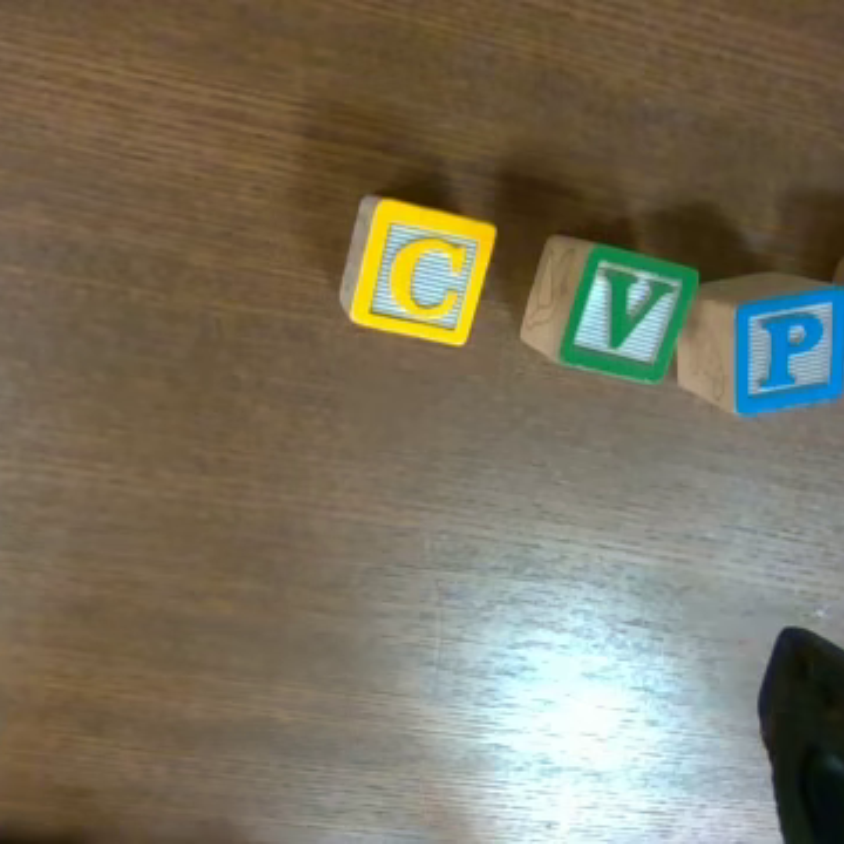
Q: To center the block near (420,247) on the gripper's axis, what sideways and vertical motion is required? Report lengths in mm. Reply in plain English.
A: Move 18 millimetres to the right and 31 millimetres up.
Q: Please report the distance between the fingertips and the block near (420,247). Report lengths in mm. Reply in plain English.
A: About 114 millimetres straight-line.
